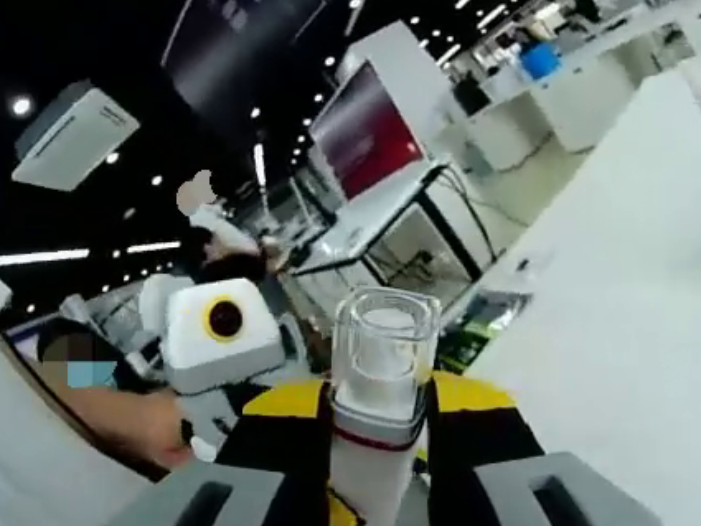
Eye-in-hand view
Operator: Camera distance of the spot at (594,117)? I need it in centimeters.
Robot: approximately 214 centimetres
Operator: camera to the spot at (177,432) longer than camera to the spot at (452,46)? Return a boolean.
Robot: false
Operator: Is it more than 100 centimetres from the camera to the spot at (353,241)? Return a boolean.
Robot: false
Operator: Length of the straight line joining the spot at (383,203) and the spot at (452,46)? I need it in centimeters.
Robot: approximately 513 centimetres
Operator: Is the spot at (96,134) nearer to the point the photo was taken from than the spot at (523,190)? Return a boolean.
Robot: true
